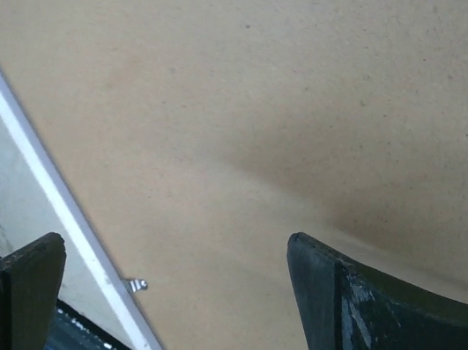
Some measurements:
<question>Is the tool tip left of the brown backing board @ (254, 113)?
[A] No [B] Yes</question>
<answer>[B] Yes</answer>
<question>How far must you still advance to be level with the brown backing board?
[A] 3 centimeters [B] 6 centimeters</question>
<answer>[B] 6 centimeters</answer>
